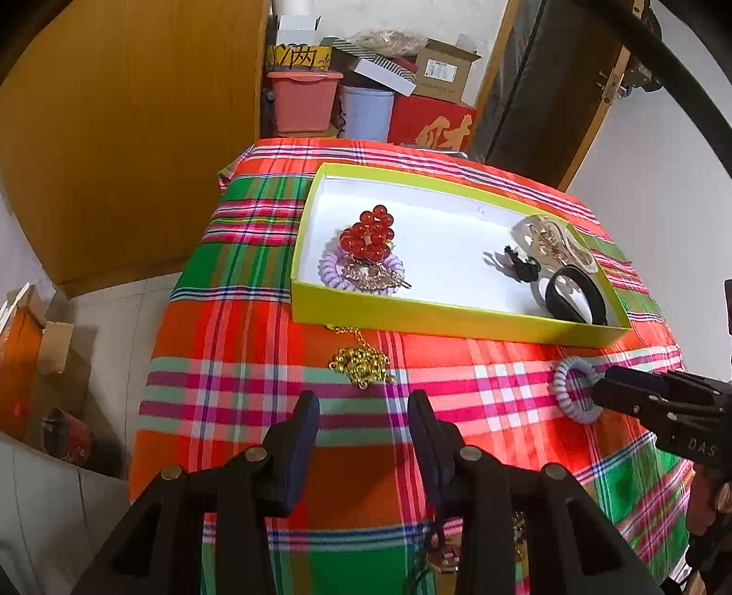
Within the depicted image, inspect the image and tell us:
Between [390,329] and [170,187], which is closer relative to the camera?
[390,329]

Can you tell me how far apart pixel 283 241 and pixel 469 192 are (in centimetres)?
17.8

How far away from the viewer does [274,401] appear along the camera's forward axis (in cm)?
13.3

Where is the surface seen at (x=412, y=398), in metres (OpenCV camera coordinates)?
(0.018, 0.040, 0.110)

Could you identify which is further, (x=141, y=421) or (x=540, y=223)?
(x=540, y=223)

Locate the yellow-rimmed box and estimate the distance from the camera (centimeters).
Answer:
(417,316), 15.8 centimeters

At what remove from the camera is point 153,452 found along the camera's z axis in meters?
0.10

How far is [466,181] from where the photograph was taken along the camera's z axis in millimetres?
339

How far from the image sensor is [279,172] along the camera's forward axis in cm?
27.6

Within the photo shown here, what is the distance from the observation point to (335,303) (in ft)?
0.49

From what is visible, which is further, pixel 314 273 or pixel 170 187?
pixel 170 187

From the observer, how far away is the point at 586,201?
4.860 ft

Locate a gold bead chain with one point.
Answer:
(362, 362)

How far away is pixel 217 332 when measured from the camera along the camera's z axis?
0.496 feet

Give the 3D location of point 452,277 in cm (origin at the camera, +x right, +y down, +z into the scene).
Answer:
(6.4, -1.5, 21.0)

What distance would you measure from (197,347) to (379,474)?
0.12m

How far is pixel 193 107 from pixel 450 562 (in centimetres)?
74.5

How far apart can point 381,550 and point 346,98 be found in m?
1.05

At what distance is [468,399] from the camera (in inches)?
5.96
